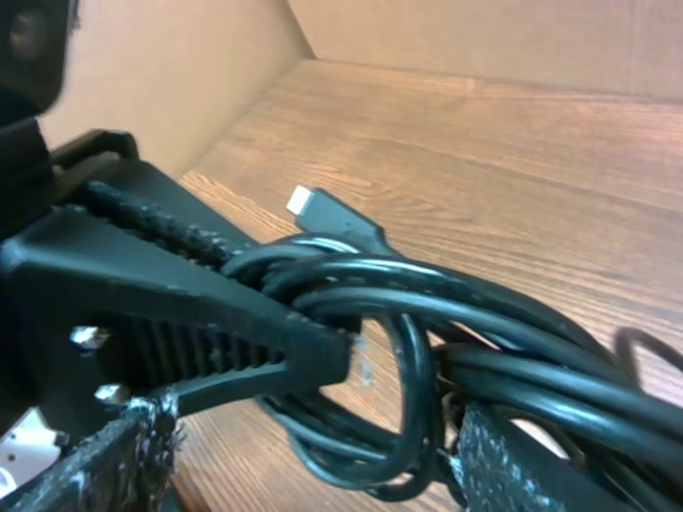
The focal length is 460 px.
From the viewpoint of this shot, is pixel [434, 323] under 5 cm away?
no
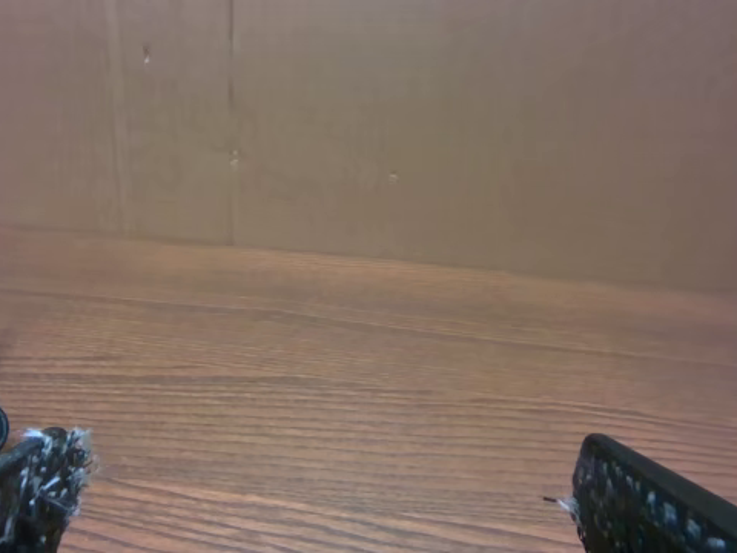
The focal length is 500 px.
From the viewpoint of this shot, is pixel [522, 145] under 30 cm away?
no
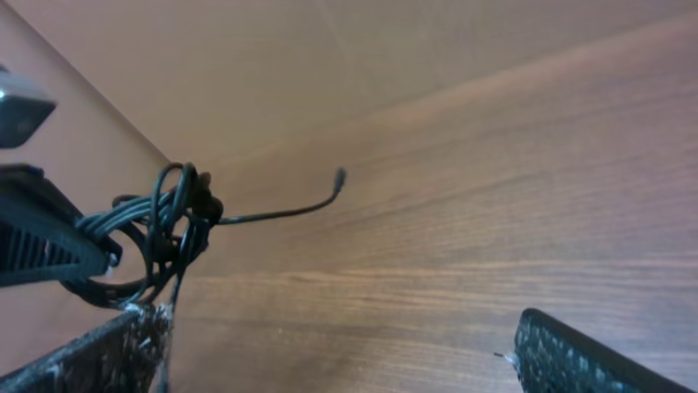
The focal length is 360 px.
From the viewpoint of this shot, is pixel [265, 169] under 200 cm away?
yes
